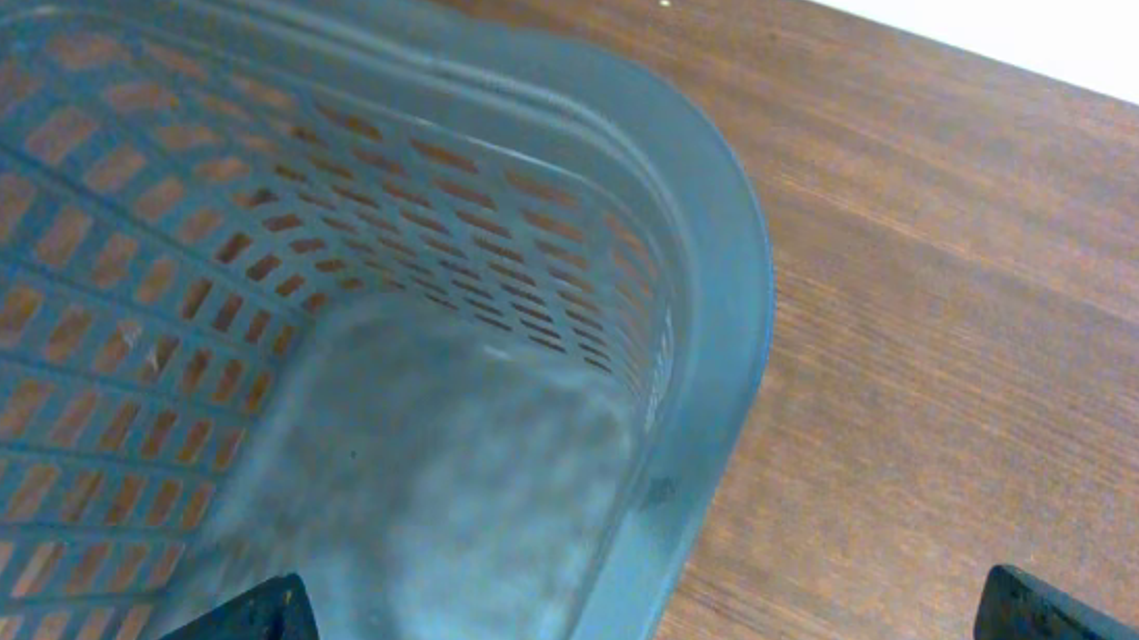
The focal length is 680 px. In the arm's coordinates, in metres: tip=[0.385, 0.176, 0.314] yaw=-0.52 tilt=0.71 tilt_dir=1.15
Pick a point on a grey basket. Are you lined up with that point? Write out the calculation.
Grey basket: at (379, 281)
Going straight down, the gripper lands at: (661, 590)
Error right in the image ≈ -0.191 m
Error up in the image ≈ 0.165 m
Image right, in the arm's axes = (cos(yaw), sin(yaw)) = (cos(-0.52), sin(-0.52)) = (0.868, -0.497)
Image up, in the arm's axes = (-sin(yaw), cos(yaw)) = (0.497, 0.868)
Move = error right * image right + error up * image up = -0.191 * (0.868, -0.497) + 0.165 * (0.497, 0.868) = (-0.084, 0.238) m
Goal = tip + move = (0.385, 0.176) + (-0.084, 0.238) = (0.301, 0.414) m
Distance to move = sqrt((-0.084)^2 + 0.238^2) = 0.252 m
Lined up (within 0.02 m)? 0.252 >= 0.02, so no
